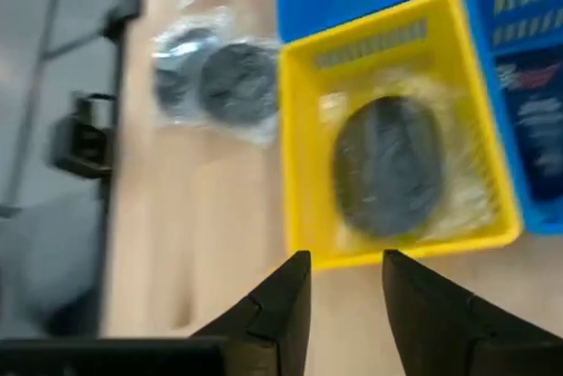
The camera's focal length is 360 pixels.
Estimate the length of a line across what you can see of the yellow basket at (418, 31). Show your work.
Physical size ≈ 11.3 cm
Edges: (284, 149), (493, 117)
Size in pixels = √((493 - 284)² + (149 - 117)²) = 211 px
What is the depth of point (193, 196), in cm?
30.5
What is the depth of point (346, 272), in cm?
23.8
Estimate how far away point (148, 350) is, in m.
0.035
